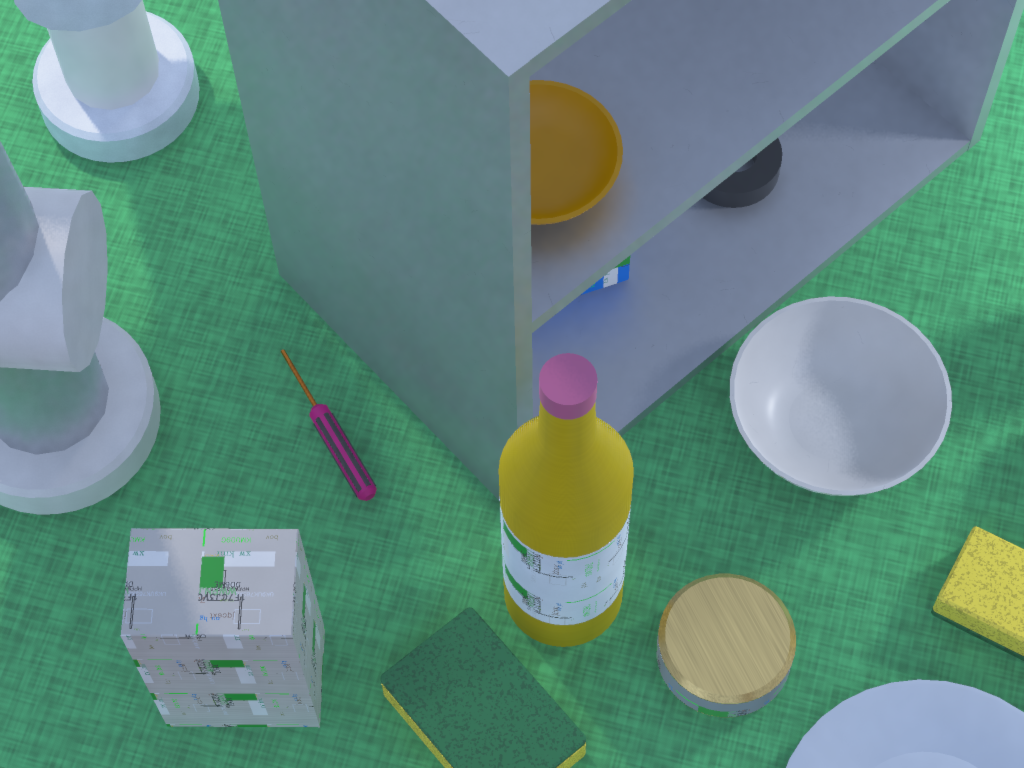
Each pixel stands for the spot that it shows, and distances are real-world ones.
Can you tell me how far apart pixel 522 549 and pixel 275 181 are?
290 millimetres

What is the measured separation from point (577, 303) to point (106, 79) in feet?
1.17

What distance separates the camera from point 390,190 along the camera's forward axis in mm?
1171

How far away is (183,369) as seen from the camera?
56.86 inches

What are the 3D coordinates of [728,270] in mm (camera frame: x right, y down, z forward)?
(148, -77, 1459)

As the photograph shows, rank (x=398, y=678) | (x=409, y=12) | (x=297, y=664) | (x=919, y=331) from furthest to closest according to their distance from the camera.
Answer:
(x=919, y=331) → (x=398, y=678) → (x=297, y=664) → (x=409, y=12)

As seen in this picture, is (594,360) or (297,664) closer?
(297,664)

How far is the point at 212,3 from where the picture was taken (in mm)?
1580

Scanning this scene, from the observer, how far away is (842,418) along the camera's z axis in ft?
4.65

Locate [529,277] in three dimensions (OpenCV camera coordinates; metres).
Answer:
(0.009, -0.056, 1.117)

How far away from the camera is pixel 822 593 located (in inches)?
53.79

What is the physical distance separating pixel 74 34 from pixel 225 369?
0.799 ft

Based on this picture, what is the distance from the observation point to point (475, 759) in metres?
1.29

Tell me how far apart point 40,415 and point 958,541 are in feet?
1.93

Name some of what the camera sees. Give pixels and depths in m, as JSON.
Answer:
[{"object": "bottle", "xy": [565, 511], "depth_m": 1.175}, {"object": "box", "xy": [225, 626], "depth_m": 1.186}]

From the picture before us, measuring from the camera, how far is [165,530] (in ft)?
3.98

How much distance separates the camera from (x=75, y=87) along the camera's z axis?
1486 millimetres

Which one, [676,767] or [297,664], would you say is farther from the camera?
[676,767]
